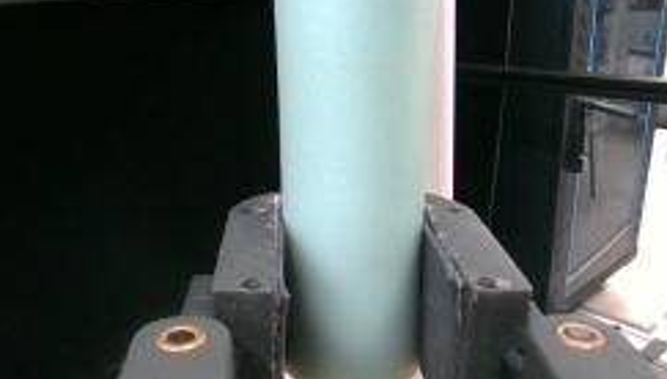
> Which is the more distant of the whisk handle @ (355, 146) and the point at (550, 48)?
The point at (550, 48), it's more distant.
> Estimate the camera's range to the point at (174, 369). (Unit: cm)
Roughly 6.6 cm.
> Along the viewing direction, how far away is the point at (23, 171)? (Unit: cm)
Roughly 105.1 cm.
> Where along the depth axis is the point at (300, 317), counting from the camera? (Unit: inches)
3.8 in or so.
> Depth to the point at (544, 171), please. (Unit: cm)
Depth: 148.7 cm.
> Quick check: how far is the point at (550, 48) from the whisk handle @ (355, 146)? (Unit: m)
Somewhere around 1.383 m.
